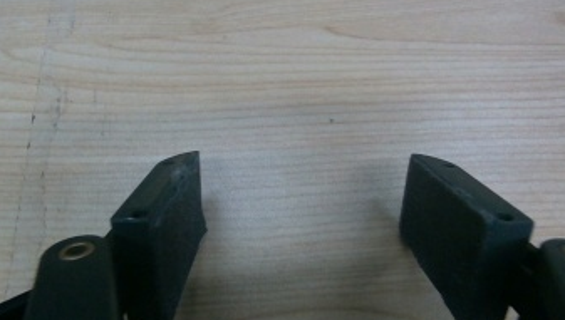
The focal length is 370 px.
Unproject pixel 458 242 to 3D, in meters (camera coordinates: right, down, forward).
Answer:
(0.035, 0.016, 0.073)

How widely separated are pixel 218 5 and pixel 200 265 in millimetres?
98

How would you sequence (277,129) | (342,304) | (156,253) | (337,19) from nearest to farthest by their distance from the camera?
(156,253), (342,304), (277,129), (337,19)

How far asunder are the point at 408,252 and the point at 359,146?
35mm

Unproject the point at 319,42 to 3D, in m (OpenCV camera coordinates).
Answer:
(0.013, -0.043, 0.135)

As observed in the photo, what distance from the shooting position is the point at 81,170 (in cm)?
11.1

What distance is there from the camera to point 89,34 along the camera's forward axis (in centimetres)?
13.4

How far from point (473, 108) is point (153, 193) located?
107 millimetres

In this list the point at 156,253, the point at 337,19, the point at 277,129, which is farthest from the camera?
the point at 337,19

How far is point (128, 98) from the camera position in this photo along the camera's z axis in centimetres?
12.3

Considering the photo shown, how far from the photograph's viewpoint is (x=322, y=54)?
13.2cm

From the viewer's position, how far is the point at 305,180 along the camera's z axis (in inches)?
4.40

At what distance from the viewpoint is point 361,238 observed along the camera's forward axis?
0.343ft

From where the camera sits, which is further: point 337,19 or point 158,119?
point 337,19

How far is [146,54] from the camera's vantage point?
130 millimetres

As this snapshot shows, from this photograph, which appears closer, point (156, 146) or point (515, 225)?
point (515, 225)

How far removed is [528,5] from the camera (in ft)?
0.480

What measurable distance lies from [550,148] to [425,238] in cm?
6.7

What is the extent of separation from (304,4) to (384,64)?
0.040m

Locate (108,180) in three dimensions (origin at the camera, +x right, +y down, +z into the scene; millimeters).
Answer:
(-54, 6, 110)

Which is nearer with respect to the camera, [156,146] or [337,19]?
[156,146]

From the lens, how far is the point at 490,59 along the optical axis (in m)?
0.134

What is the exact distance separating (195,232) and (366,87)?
0.077m
